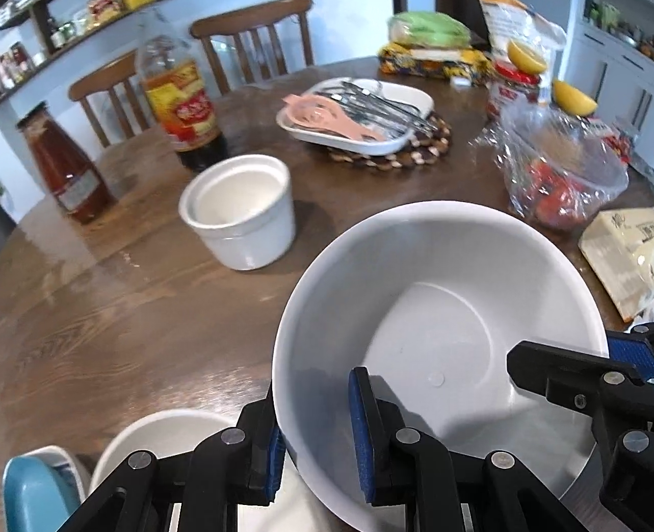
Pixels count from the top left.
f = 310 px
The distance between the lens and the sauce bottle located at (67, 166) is 0.28 metres.
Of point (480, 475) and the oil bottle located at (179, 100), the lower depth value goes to point (480, 475).
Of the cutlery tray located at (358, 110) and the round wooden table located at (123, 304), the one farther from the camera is the cutlery tray.
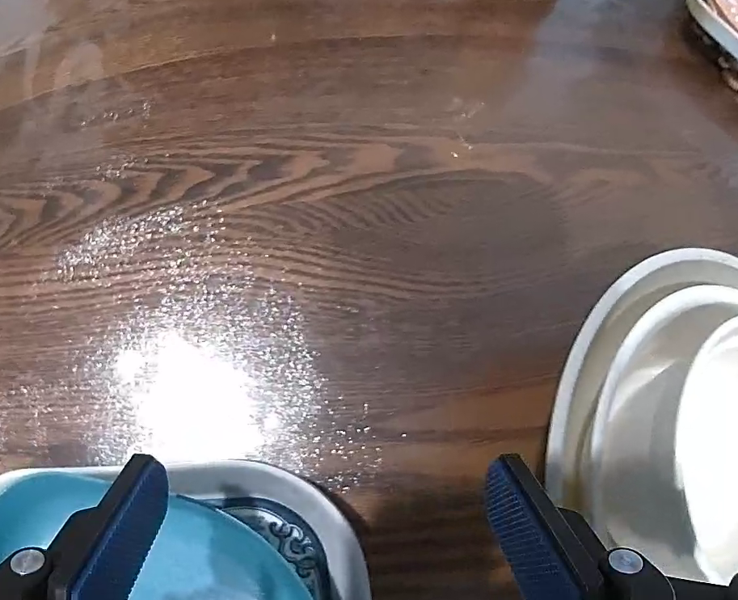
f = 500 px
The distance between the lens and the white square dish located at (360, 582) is 0.13 metres.
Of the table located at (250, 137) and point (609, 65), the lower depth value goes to the table located at (250, 137).
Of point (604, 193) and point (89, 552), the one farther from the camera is point (604, 193).
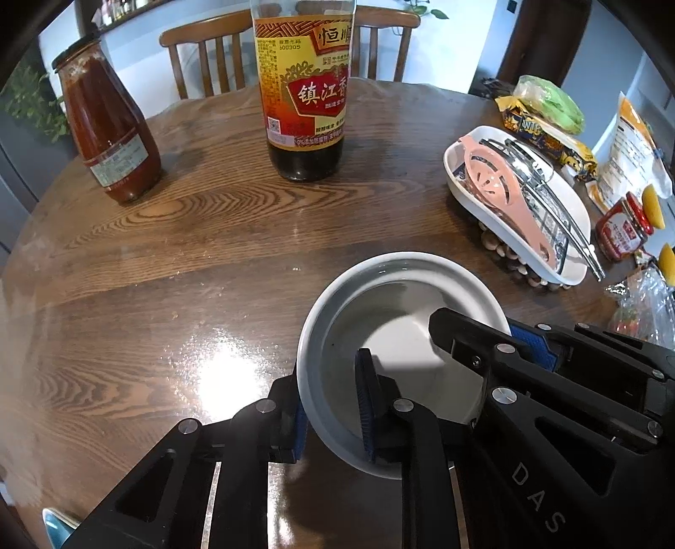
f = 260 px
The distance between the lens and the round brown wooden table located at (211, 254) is 0.17 metres.
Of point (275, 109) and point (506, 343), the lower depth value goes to point (506, 343).
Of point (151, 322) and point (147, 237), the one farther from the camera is point (147, 237).
